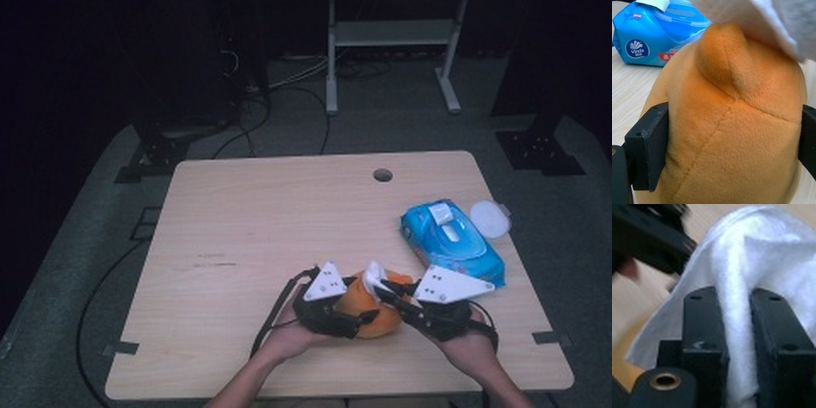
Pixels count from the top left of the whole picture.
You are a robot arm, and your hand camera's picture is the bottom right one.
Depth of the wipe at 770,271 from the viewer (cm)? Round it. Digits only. 12
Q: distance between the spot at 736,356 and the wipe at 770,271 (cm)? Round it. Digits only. 4
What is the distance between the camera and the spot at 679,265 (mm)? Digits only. 179
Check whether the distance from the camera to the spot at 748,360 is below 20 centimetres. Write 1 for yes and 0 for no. 1
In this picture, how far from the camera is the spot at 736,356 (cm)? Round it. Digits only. 9
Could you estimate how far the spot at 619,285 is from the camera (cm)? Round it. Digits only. 32
